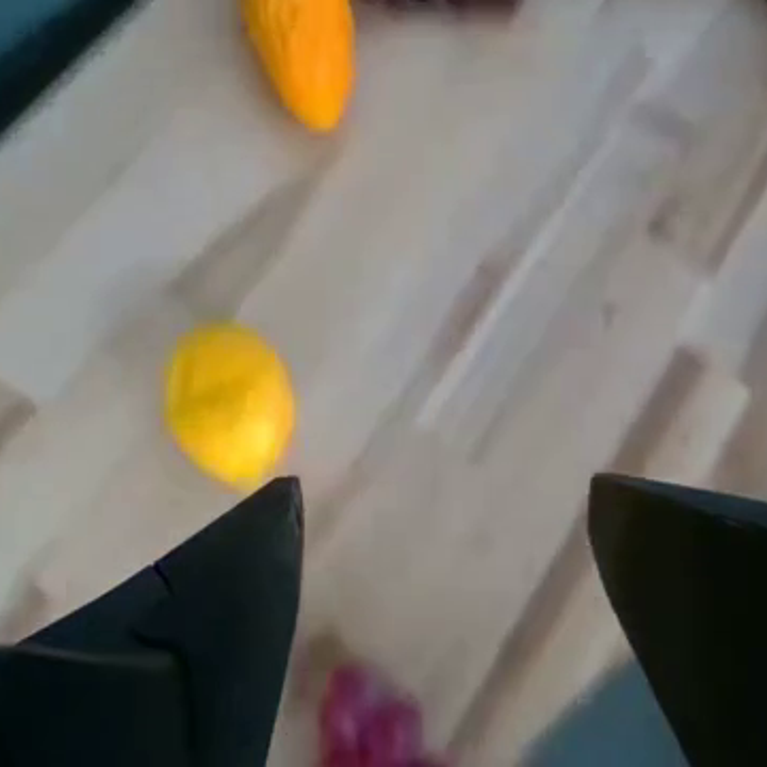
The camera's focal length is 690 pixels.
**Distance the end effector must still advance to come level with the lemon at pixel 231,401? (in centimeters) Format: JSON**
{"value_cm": 14.3}

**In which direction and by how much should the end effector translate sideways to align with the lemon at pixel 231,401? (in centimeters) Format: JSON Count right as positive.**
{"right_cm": -6.9}

